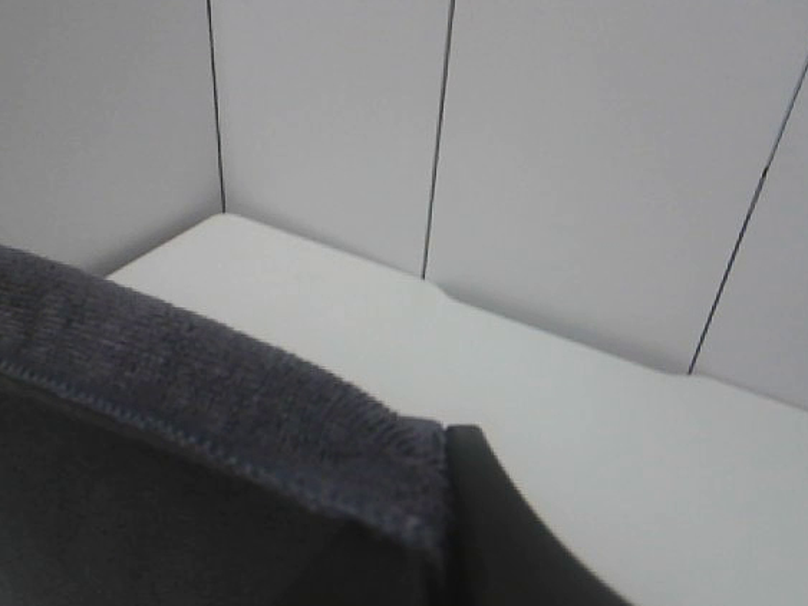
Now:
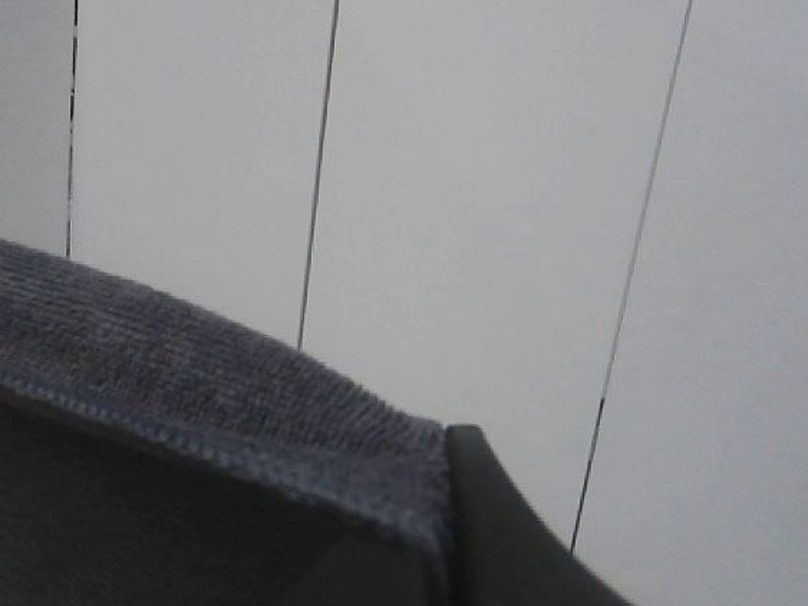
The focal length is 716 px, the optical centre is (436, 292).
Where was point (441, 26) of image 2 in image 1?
out of view
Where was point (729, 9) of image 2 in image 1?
out of view
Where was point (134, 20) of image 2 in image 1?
out of view
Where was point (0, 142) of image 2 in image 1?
out of view
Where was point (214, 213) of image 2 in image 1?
out of view
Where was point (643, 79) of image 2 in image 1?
out of view
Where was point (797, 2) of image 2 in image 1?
out of view
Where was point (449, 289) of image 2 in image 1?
[613, 24]
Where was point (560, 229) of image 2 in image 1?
out of view
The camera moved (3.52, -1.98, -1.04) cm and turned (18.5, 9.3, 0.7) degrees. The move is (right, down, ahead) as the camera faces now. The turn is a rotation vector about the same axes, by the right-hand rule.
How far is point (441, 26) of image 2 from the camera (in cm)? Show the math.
Match in image 1: out of view, so can't triangulate
Estimated depth ≈ 74.2 cm
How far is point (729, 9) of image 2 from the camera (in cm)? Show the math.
Match in image 1: out of view, so can't triangulate
Estimated depth ≈ 69.1 cm
